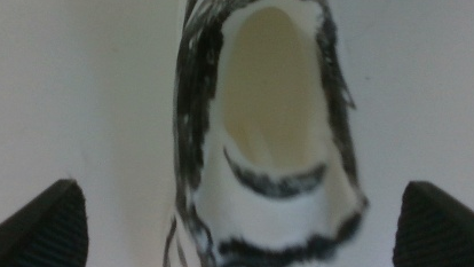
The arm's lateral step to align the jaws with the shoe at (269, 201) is 0.7 cm right.
